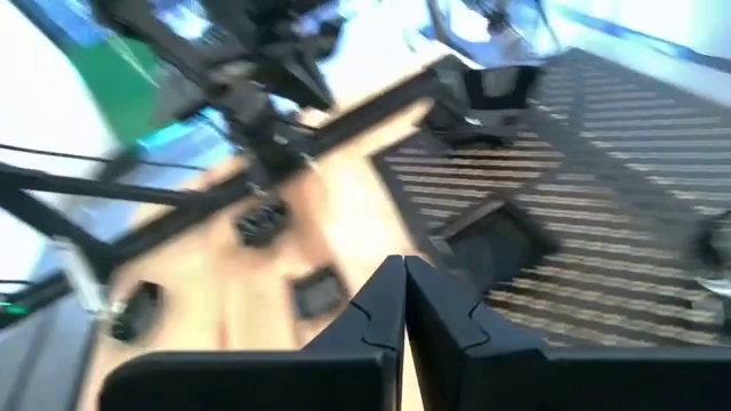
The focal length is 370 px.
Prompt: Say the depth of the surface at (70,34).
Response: 283.0 cm

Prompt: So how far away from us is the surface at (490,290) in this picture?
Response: 22.2 cm

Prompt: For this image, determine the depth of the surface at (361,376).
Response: 3.5 cm

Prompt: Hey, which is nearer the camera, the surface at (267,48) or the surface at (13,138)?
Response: the surface at (267,48)

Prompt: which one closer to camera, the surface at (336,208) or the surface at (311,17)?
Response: the surface at (311,17)

